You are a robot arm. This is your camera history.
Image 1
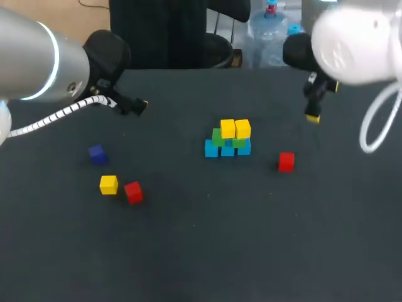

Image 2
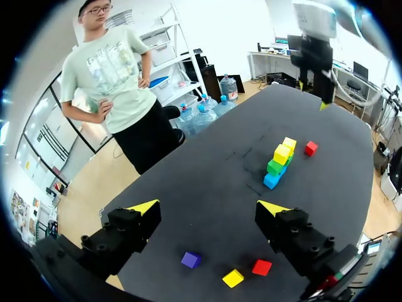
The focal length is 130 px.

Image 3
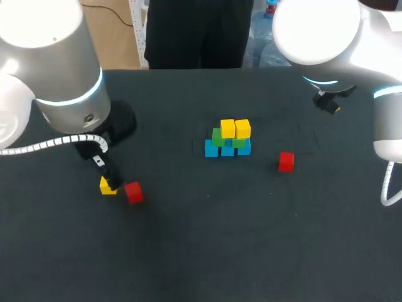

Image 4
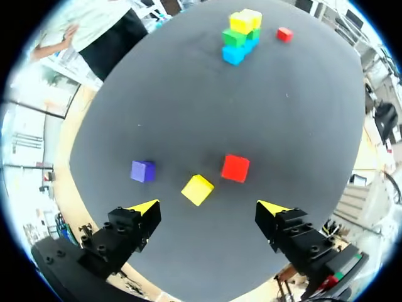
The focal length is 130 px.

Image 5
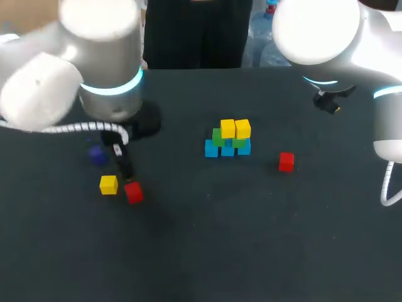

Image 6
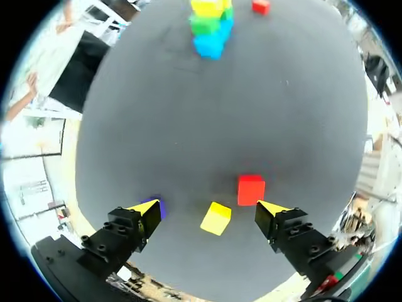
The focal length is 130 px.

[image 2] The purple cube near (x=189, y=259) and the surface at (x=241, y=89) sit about 2.4 m from each other.
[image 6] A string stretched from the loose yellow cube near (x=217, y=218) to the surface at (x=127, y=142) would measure 0.2 m.
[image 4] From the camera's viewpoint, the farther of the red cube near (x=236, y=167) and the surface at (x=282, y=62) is the surface at (x=282, y=62).
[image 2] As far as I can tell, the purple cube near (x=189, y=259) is 0.2 m from the camera.
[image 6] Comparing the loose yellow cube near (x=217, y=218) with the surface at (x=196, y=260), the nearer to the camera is the loose yellow cube near (x=217, y=218).
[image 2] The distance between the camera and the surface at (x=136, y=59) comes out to 1.2 m.
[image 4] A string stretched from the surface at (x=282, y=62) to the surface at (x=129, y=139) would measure 0.4 m.
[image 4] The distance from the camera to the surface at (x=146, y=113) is 0.2 m.
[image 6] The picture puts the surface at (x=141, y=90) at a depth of 0.2 m.
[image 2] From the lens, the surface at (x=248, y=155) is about 0.4 m away.
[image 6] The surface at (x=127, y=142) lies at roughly 0.2 m from the camera.
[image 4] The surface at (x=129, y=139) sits 0.2 m from the camera.
